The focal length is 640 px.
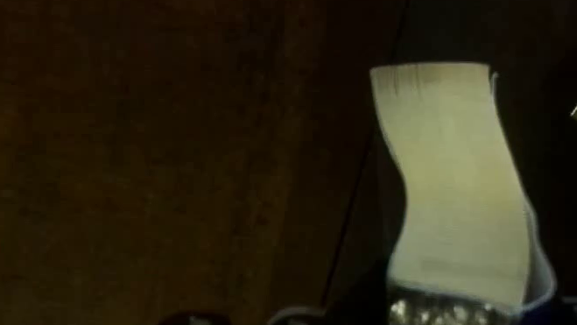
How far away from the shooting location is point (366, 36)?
0.349 meters

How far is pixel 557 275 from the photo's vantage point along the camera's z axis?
0.414 meters

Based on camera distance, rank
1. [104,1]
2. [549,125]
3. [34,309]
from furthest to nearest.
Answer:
[34,309] > [549,125] > [104,1]

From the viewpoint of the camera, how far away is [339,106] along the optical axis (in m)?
0.365

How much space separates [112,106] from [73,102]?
0.067 feet

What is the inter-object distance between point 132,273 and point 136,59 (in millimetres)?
136

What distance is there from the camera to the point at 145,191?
15.09 inches

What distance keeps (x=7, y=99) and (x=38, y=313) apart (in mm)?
142

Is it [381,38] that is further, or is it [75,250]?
[75,250]

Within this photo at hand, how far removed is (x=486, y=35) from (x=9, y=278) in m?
0.319

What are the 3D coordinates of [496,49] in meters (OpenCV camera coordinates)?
(0.115, -0.062, 0.353)

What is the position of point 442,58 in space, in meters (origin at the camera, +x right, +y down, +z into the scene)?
(0.085, -0.057, 0.354)

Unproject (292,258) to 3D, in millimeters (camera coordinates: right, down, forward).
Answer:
(3, 61, 403)

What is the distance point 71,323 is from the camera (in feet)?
1.378

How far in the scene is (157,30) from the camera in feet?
1.141

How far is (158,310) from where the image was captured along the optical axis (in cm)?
41.7

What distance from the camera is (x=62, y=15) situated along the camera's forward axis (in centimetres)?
34.5

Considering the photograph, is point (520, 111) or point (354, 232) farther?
point (354, 232)

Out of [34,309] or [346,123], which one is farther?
[34,309]

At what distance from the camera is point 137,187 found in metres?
0.382

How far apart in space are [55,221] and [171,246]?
0.069 meters

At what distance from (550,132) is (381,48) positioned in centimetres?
11.4

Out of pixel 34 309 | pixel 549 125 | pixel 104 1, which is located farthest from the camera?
pixel 34 309
